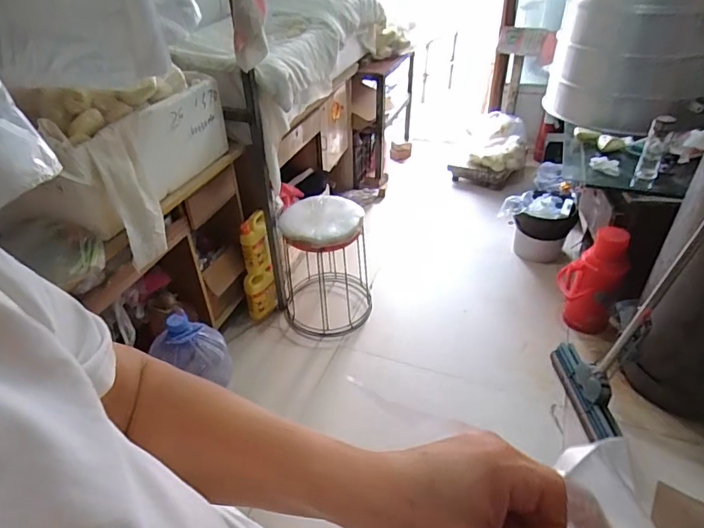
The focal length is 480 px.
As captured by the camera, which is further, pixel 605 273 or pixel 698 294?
pixel 605 273

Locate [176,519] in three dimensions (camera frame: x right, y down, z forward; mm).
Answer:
(-75, 109, 199)

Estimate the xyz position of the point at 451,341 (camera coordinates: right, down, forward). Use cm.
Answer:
(38.6, 30.2, 190.0)

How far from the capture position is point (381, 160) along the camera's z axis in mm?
2534

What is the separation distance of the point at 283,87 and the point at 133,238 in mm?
640

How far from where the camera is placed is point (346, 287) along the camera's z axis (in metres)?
1.978

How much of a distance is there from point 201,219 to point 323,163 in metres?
0.863

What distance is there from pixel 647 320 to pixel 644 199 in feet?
1.689

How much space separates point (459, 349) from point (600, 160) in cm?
83.4

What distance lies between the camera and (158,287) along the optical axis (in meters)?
1.523

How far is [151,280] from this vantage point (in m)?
1.502

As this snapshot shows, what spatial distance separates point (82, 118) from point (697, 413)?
6.140ft

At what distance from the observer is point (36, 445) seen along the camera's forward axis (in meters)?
0.167

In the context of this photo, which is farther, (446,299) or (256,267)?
(446,299)

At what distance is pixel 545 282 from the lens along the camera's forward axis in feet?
6.543

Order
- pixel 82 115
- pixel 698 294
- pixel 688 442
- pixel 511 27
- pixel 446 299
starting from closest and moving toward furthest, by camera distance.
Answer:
pixel 82 115
pixel 698 294
pixel 688 442
pixel 446 299
pixel 511 27

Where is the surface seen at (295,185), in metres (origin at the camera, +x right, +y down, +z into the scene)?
(-0.244, -0.339, 2.032)

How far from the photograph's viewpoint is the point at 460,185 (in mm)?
2582

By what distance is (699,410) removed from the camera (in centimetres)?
146.6

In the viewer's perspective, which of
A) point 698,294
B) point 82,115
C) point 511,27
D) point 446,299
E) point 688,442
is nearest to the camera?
point 82,115

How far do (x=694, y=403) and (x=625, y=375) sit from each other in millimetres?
186

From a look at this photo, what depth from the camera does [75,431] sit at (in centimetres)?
18.4
